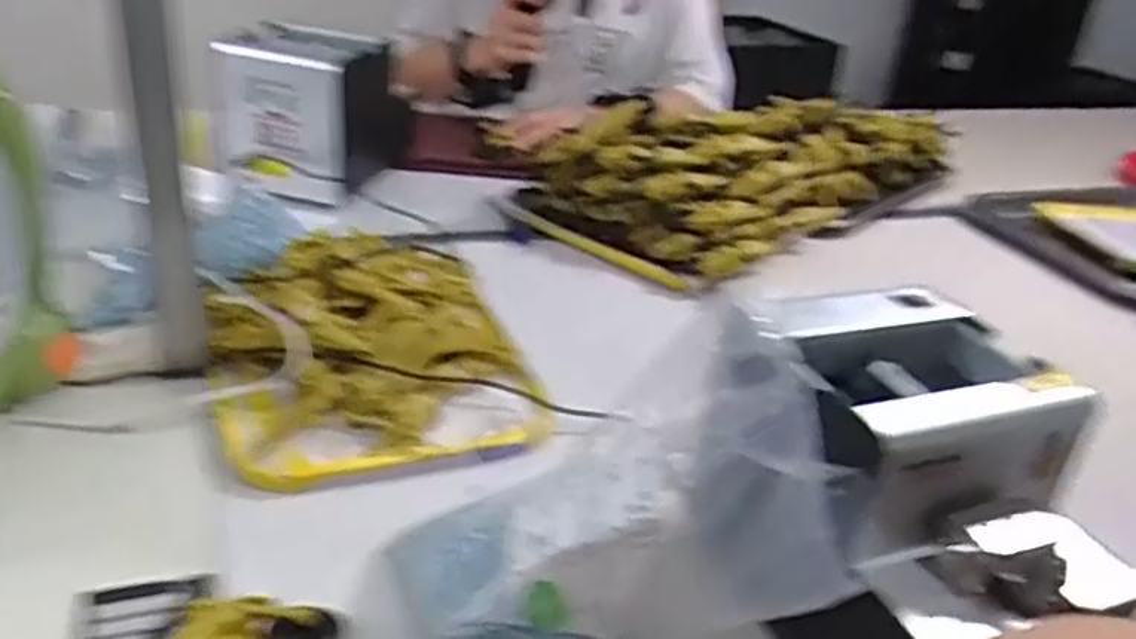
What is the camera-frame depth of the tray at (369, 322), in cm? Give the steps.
Opposite edges: (210, 418), (555, 418)
Actual size across the view ≈ 23.7 cm
Size in the image = 555 - 210 = 345 px
Focal length ≈ 900 px
Depth = focal length · actual size / size in the image = 900 · 23.7 / 345 = 61.8 cm
